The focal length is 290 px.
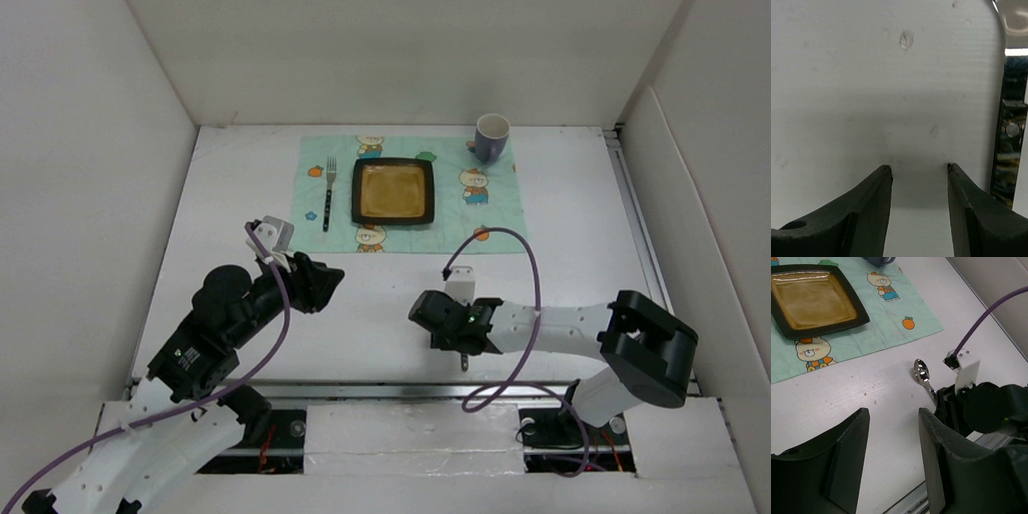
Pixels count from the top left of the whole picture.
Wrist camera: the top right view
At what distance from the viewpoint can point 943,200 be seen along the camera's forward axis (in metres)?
0.15

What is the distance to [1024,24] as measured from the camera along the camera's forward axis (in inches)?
4.82

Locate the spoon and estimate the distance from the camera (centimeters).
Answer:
[1013, 141], 13.5 centimeters

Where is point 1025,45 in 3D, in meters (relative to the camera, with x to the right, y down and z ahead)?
(0.057, -0.037, 0.124)

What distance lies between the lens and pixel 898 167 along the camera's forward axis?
6.07 inches

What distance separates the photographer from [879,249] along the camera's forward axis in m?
0.12

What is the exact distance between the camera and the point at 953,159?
0.486 feet

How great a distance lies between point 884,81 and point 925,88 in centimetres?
2.0

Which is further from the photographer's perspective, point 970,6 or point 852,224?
point 970,6

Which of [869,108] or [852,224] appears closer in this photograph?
[852,224]

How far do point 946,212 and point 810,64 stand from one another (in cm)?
10.5

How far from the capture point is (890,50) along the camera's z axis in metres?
0.14

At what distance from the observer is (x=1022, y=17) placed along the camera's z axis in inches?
4.78

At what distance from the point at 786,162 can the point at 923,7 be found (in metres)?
0.11

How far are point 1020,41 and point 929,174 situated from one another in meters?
0.08

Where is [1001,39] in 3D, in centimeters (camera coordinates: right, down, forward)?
(4.7, -4.1, 12.8)

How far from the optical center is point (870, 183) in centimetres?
11.7

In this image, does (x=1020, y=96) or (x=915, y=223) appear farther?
(x=915, y=223)
